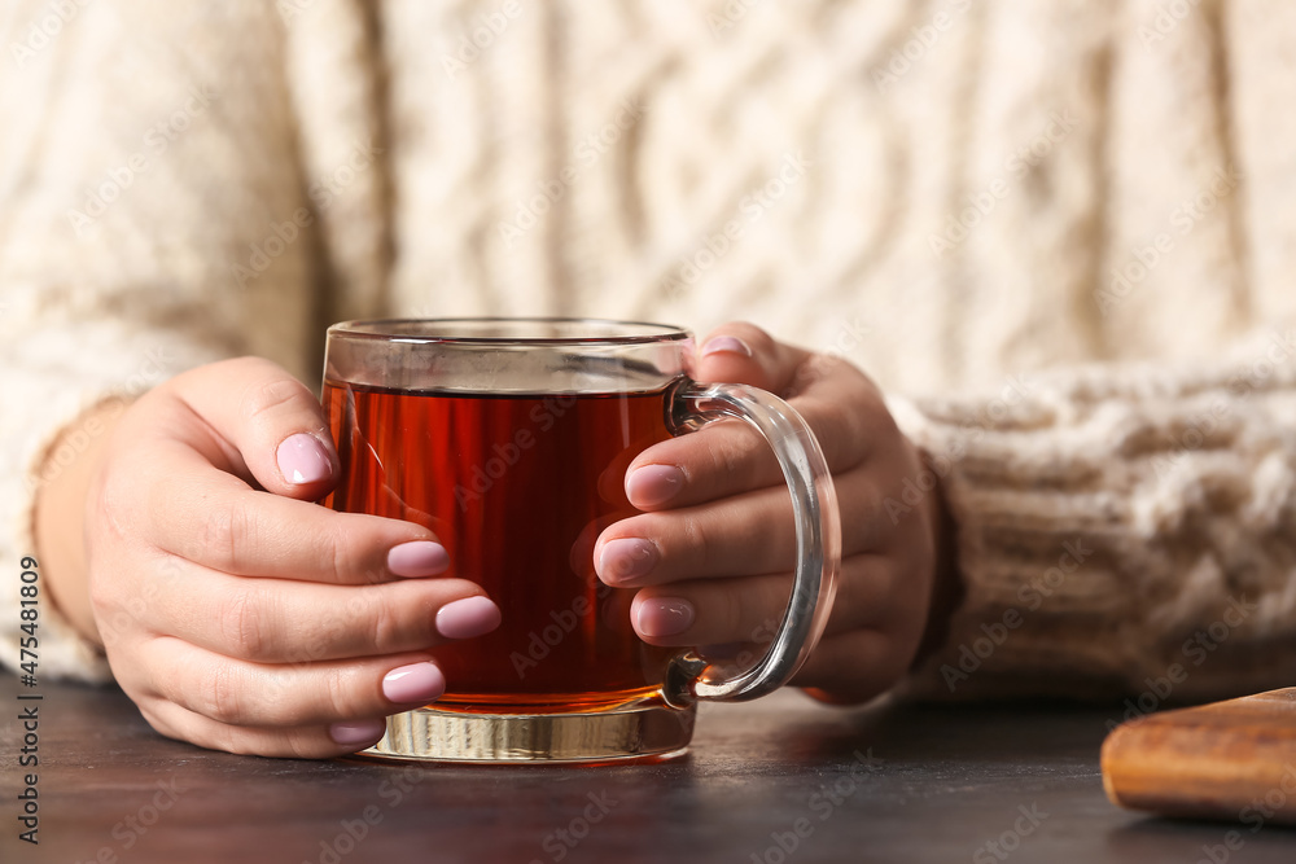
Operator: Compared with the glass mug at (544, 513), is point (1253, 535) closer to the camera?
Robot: No.
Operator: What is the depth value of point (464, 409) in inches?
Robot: 16.9
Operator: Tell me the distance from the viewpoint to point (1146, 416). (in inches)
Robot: 23.9
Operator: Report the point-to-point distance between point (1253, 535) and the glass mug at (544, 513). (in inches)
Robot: 10.3
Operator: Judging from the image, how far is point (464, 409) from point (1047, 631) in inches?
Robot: 8.3
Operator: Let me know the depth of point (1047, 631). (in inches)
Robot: 22.1
